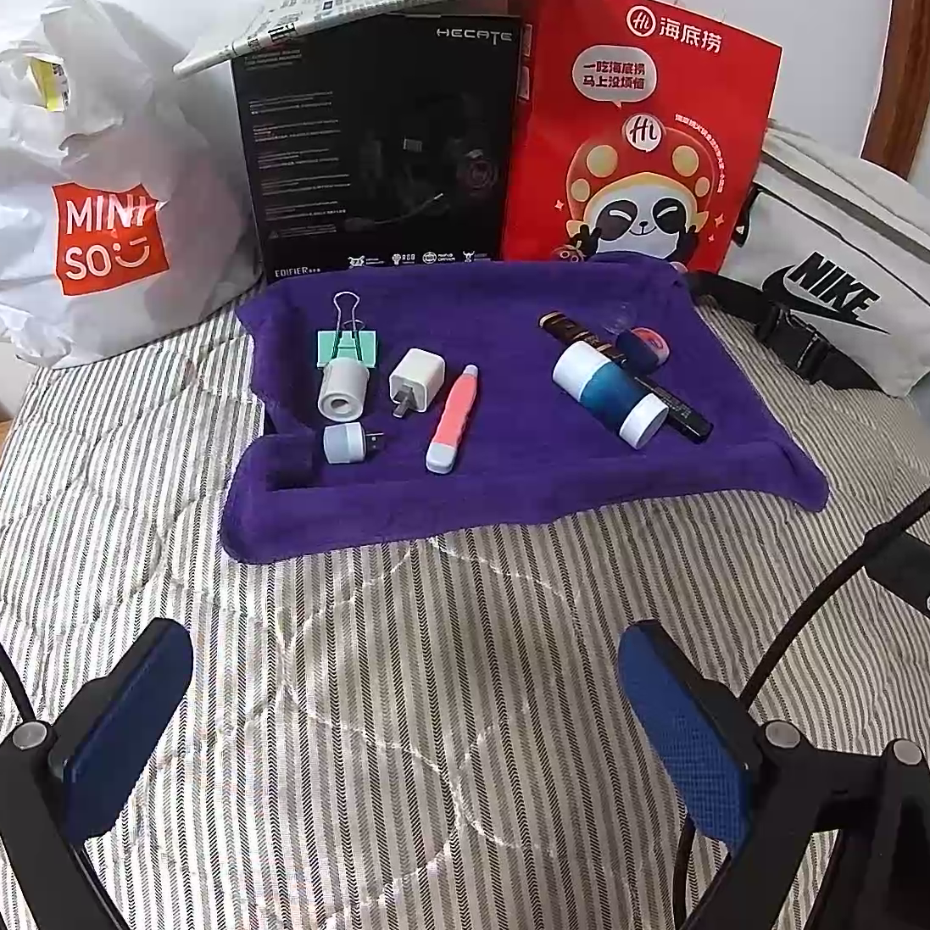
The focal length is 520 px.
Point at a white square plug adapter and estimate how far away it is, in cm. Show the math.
Position in the image: (416, 381)
Edges: (397, 414), (432, 351)
Size in pixels = √((432 − 397)² + (414 − 351)²) = 72 px
Real size ≈ 4.7 cm
Distance = focal length × real size / size in pixels = 520 × 4.7 / 72 = 33.9 cm
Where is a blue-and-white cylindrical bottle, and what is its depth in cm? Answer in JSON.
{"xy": [609, 394], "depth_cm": 30.7}
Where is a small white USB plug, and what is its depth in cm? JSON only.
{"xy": [348, 445], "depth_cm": 29.7}
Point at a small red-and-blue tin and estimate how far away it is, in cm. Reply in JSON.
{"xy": [645, 345], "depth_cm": 34.9}
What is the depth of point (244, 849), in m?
0.19
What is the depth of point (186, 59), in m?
0.21
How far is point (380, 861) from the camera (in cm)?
18.7
